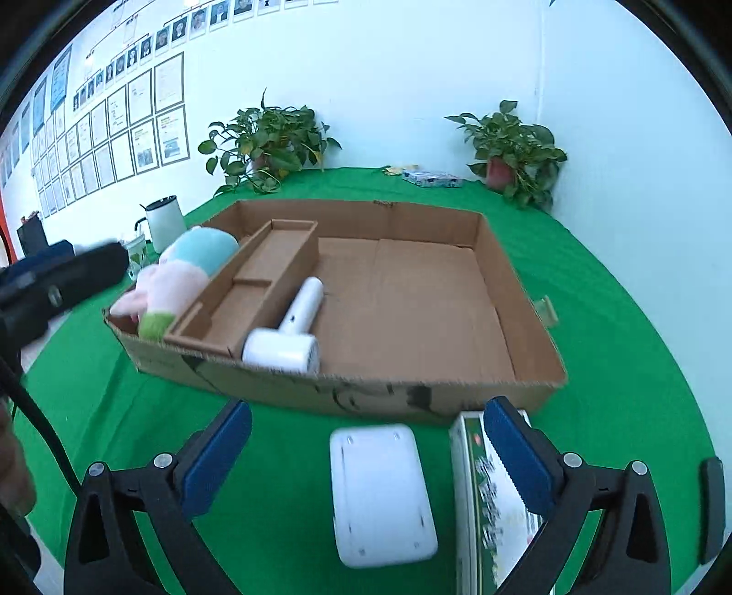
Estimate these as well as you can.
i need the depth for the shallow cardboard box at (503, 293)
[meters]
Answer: approx. 0.356 meters
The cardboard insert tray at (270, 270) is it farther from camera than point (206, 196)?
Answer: nope
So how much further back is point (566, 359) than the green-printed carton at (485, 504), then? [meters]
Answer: approx. 0.179 meters
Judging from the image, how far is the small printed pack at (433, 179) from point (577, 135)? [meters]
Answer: approx. 0.617 meters
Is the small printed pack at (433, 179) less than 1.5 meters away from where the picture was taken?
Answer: yep
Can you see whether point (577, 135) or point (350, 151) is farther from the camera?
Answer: point (350, 151)
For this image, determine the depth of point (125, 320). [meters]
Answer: approx. 0.253 meters
